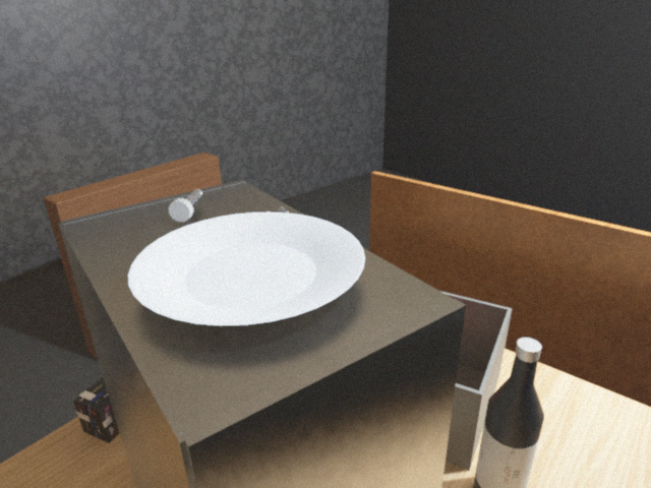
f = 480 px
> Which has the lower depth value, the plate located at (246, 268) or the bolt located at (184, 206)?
the plate
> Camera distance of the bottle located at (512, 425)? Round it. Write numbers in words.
twenty-six inches
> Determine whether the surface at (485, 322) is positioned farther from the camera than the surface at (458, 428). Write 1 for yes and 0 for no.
1
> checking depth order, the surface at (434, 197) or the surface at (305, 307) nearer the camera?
the surface at (305, 307)
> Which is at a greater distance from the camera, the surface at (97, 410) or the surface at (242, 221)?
the surface at (97, 410)
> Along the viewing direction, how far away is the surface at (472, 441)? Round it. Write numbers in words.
thirty-one inches
